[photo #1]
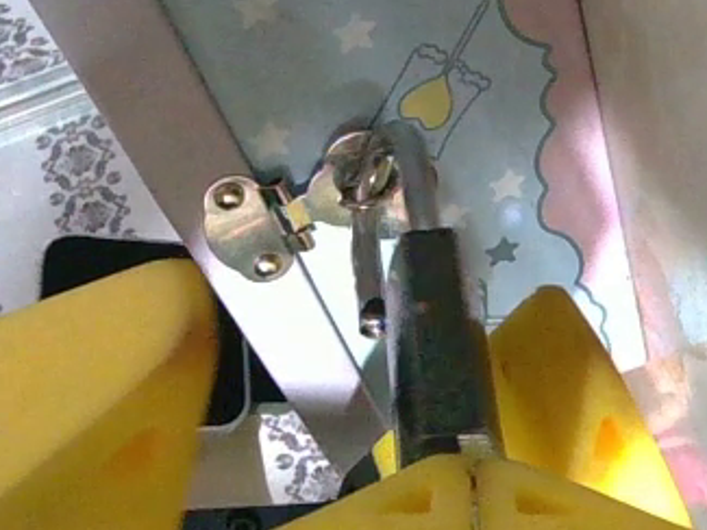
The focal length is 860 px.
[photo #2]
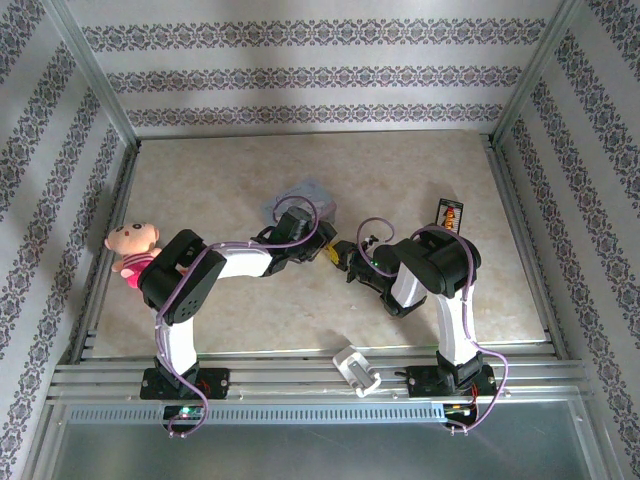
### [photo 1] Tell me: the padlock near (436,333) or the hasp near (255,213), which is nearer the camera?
the padlock

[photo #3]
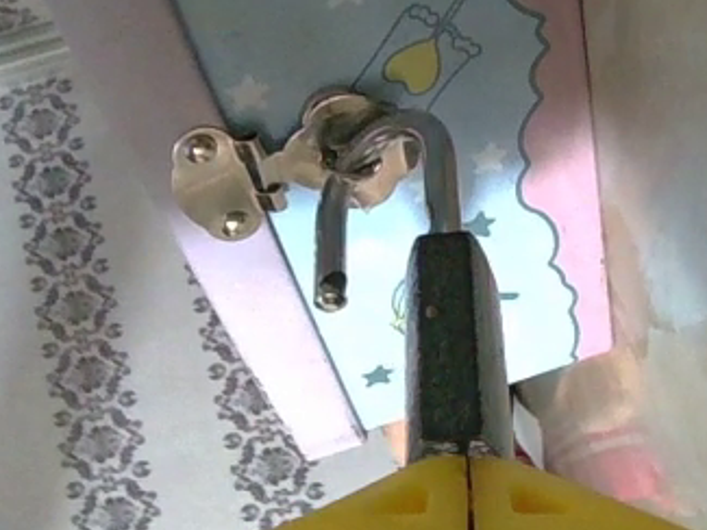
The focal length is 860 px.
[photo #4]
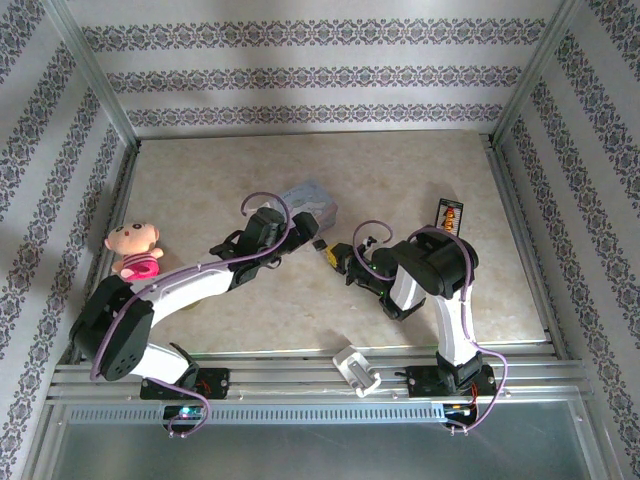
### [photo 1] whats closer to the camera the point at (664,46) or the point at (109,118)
the point at (664,46)

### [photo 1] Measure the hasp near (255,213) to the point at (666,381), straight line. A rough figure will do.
10 centimeters

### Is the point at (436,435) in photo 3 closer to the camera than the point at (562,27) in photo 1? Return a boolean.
true

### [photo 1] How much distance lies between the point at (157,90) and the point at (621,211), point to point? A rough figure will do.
8 centimeters

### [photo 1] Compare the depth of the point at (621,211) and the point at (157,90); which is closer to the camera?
the point at (157,90)

